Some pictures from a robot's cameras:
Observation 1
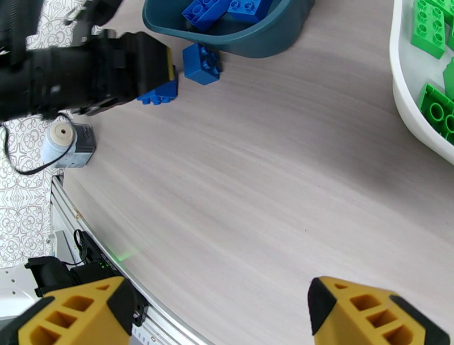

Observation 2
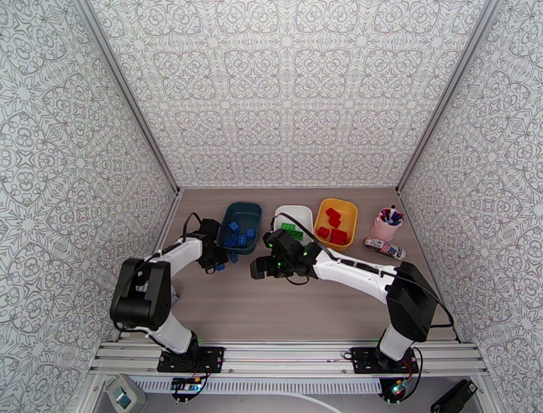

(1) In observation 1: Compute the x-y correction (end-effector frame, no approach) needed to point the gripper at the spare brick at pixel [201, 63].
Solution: 0.9 inches left / 3.3 inches up
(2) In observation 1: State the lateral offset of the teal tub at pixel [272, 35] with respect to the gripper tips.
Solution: 1.2 inches right
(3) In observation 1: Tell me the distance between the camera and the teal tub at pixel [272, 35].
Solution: approx. 5.5 inches
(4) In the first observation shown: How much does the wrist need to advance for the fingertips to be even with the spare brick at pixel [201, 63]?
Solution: approx. 6.5 inches
